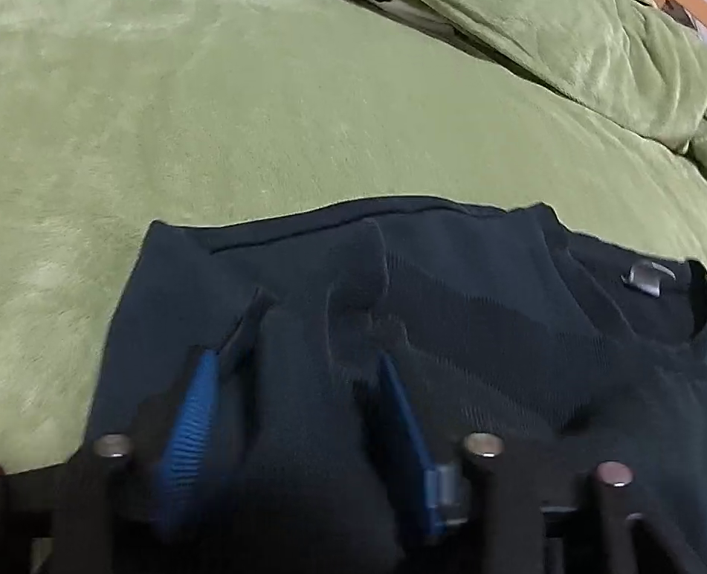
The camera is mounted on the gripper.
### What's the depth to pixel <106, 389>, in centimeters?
12.0

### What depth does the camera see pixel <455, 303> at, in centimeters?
18.6

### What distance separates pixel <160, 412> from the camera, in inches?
3.4

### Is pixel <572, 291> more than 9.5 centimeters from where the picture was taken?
Yes.

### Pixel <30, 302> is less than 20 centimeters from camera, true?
Yes.

